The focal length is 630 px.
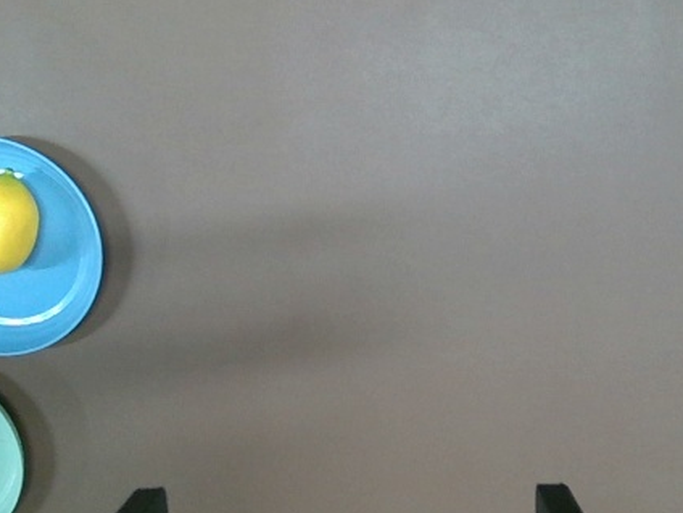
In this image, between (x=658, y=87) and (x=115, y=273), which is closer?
(x=658, y=87)

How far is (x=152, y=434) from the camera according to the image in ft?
2.056

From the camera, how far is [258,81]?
55.9 cm

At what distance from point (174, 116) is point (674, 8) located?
44.8 cm

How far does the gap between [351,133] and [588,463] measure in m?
0.395

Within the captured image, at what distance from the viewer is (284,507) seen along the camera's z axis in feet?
2.065

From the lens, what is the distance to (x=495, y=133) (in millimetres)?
549

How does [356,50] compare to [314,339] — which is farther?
[314,339]

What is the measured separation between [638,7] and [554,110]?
0.111m

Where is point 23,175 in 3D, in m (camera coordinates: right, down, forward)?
(-0.283, -0.073, 0.582)

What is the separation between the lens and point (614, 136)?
54.0cm

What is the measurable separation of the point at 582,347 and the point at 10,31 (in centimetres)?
59.0

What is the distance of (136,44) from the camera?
0.562 meters

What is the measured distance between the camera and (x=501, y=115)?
0.545m

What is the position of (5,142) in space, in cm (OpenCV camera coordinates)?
(-29.1, -9.9, 56.8)

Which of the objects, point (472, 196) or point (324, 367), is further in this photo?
point (324, 367)

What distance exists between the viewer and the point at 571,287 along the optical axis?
0.567 metres

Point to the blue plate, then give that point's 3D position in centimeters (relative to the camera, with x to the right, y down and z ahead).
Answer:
[57,300], at (-26.2, 4.1, 59.9)
